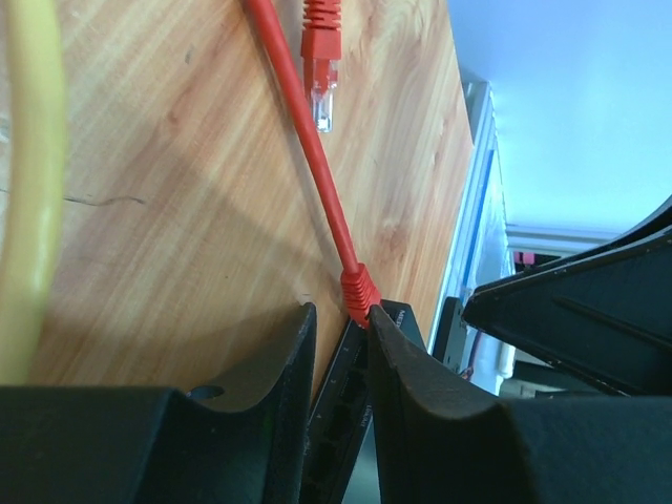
camera depth of the spot at pixel <324, 69>: 12.2 centimetres
camera depth of the spot at pixel <326, 112>: 12.9 centimetres
camera depth of the spot at pixel <249, 185>: 11.6 centimetres
camera depth of the spot at pixel <586, 66>: 35.7 centimetres
camera depth of the spot at pixel <586, 272>: 15.5 centimetres
camera depth of the spot at pixel <482, 244>: 42.8 centimetres
